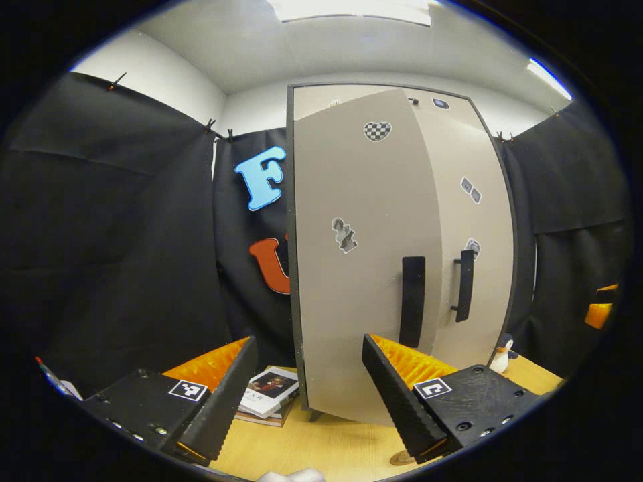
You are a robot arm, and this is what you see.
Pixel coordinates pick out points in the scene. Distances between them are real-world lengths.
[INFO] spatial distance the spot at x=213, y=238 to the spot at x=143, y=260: 40 cm
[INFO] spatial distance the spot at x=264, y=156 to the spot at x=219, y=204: 36 cm
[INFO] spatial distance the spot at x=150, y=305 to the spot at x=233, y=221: 60 cm
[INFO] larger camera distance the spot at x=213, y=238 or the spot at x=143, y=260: The spot at x=213, y=238
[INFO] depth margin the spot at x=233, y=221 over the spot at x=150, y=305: 43 cm
